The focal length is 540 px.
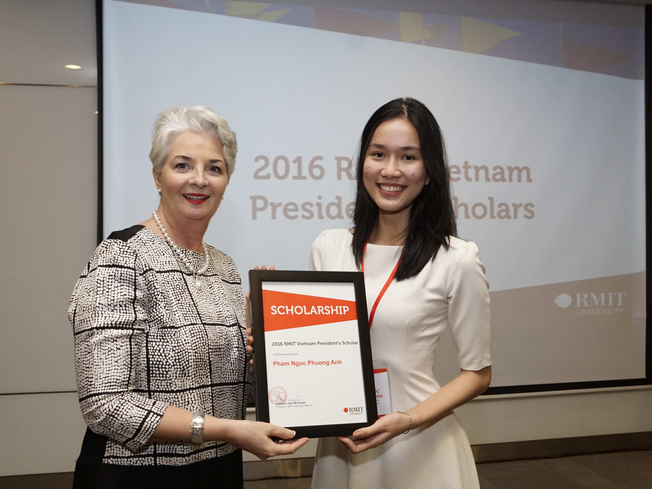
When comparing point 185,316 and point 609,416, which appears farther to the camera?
point 609,416

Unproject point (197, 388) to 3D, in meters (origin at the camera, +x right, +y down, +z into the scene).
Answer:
(-0.34, 0.39, 1.45)

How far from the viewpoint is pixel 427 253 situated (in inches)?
65.8

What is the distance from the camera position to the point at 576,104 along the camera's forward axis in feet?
13.8

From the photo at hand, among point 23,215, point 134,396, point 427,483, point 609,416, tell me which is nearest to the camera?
point 134,396

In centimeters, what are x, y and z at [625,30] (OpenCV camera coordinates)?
(234, -168, 429)

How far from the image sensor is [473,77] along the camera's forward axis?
13.2 ft

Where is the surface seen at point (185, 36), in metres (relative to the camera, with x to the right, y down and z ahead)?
(-0.92, -1.37, 3.57)

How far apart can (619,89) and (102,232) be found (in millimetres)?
3985

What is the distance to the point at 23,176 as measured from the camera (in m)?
3.53

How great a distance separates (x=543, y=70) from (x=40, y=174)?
145 inches

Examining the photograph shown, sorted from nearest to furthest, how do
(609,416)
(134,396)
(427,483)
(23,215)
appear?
(134,396) < (427,483) < (23,215) < (609,416)

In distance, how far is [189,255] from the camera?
5.28 ft

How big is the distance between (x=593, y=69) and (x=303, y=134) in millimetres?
2354

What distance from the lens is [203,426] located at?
1.36 metres

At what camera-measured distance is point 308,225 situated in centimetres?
378

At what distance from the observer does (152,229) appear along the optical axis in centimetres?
159

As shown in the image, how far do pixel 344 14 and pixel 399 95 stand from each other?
27.2 inches

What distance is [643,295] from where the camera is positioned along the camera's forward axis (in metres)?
4.31

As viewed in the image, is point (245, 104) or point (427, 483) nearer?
point (427, 483)

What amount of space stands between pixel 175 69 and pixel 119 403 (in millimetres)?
2751

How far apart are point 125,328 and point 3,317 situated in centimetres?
271

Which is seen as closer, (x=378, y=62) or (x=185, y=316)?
(x=185, y=316)
